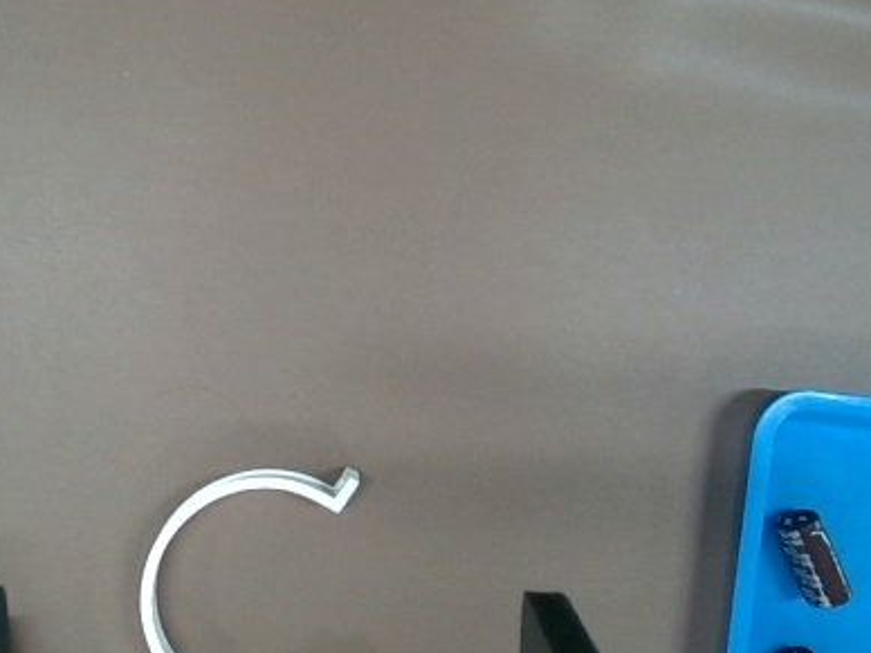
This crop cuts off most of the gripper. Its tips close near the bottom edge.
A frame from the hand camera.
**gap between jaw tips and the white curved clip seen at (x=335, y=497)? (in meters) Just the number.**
0.406

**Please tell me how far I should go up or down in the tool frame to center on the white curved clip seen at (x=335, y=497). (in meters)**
down by 0.094

